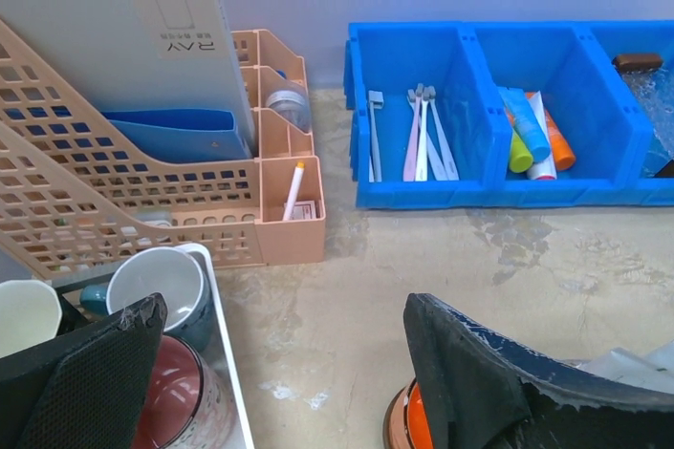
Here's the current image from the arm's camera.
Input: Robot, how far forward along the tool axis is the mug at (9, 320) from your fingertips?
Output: 88 mm
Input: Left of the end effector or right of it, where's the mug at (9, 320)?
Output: left
